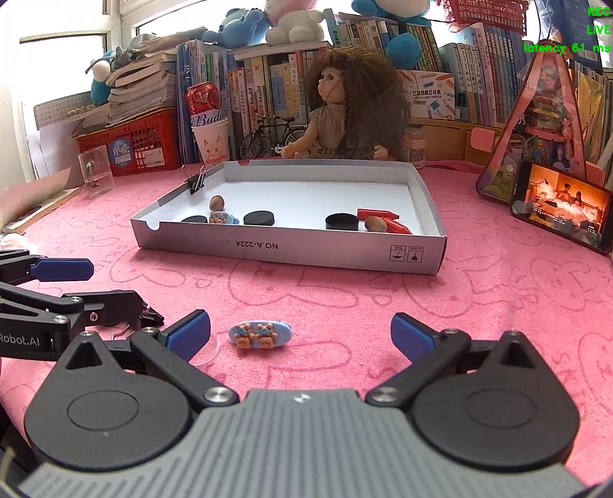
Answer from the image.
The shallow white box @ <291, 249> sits 23.2 centimeters from the camera.
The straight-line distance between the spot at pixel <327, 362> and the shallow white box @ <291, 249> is 10.2 centimeters.
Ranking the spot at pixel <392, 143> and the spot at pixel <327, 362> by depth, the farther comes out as the spot at pixel <392, 143>.
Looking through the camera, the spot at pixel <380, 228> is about 27.0 centimeters away.
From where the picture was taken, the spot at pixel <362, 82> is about 38.0 centimeters away.
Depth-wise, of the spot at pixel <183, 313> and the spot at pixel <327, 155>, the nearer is the spot at pixel <183, 313>.
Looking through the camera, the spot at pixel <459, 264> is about 22.6 centimeters away.
